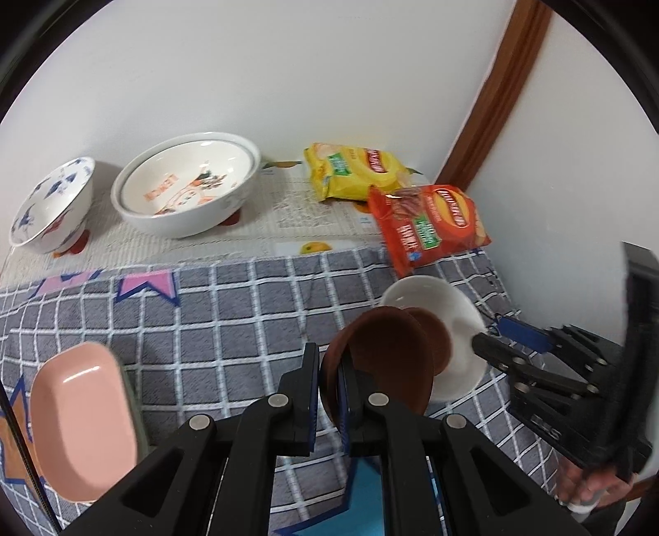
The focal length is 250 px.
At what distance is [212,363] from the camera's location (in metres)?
0.208

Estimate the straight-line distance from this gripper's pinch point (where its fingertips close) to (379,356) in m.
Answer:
0.030

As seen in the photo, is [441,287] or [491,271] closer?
[441,287]

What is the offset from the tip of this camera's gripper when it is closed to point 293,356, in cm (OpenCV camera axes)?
(-2.9, 2.9, 9.7)

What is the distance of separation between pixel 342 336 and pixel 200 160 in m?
0.353

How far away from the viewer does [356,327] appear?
119mm

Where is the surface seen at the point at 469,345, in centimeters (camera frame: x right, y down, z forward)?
(14.7, 6.0, 22.5)

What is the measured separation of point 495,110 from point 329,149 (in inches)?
14.82

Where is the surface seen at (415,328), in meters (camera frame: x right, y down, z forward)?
(0.048, 0.023, 0.130)

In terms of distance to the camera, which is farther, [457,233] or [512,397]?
[457,233]

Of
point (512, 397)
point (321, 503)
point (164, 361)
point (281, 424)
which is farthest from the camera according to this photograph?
point (164, 361)

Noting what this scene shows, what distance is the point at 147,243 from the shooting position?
0.260 m

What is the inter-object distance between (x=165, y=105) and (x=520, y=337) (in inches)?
20.01

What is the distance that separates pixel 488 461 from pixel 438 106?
540 millimetres

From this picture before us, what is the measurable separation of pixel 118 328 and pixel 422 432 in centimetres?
27.9

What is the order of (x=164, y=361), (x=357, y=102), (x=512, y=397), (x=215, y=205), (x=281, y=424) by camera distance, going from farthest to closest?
(x=357, y=102), (x=215, y=205), (x=164, y=361), (x=512, y=397), (x=281, y=424)

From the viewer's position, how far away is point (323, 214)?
341 millimetres

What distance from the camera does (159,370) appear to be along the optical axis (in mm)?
191

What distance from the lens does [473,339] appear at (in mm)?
170

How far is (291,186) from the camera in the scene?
1.186 feet

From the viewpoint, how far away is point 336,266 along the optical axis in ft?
0.933

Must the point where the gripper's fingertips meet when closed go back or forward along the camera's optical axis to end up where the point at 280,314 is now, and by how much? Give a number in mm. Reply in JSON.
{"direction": "forward", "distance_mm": 114}

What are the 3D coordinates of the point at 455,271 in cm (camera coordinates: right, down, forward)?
(18.9, -2.2, 33.4)

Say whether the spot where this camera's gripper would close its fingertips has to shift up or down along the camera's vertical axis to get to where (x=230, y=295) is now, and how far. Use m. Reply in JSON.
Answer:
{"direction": "up", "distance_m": 0.026}

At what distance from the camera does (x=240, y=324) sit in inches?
9.16

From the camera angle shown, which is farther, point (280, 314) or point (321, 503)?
point (280, 314)

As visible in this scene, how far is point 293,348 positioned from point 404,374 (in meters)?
0.125
